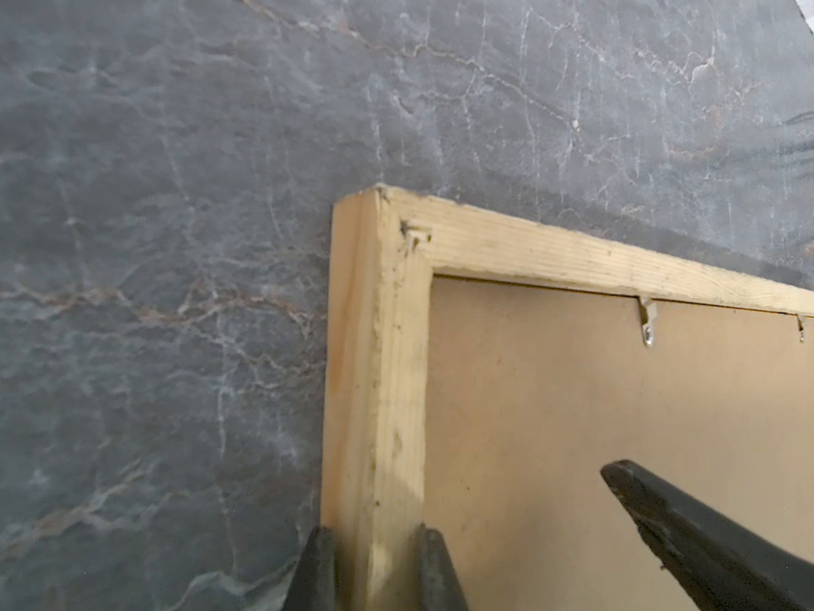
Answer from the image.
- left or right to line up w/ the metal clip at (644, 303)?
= right
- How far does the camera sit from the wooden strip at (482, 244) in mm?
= 109
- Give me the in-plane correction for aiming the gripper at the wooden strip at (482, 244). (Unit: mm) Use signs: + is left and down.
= -26, -49
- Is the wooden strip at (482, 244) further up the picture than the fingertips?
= yes
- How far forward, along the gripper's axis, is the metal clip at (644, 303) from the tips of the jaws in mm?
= 88
